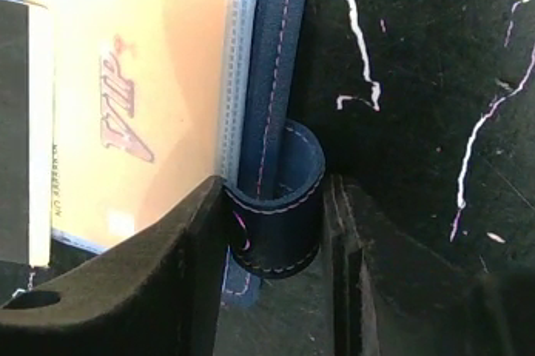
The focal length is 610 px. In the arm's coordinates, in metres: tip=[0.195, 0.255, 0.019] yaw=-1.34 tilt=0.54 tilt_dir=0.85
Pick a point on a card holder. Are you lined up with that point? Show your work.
Card holder: at (273, 193)
Going straight down, the gripper lands at: (274, 186)
Offset right in the picture: about 0.001 m
Offset up in the picture: about 0.000 m
Picture right, in the arm's axes = (cos(yaw), sin(yaw)) = (cos(-1.34), sin(-1.34)) = (0.229, -0.973)
Picture up, in the arm's axes = (-sin(yaw), cos(yaw)) = (0.973, 0.229)
Move = offset right * picture right + offset up * picture up = 0.001 * (0.229, -0.973) + 0.000 * (0.973, 0.229) = (0.000, -0.001) m
Target = tip + move = (0.195, 0.255) + (0.000, -0.001) = (0.195, 0.254) m
Distance to move = sqrt(0.000^2 + (-0.001)^2) = 0.001 m
Lined up (within 0.02 m)? 0.001 < 0.02, so yes
